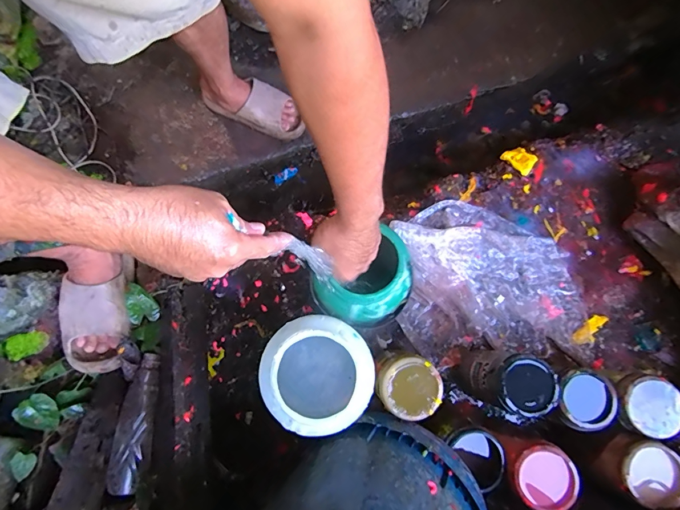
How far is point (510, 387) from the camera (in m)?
0.60
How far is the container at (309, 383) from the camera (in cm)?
61.8
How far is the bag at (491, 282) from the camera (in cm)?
76.2
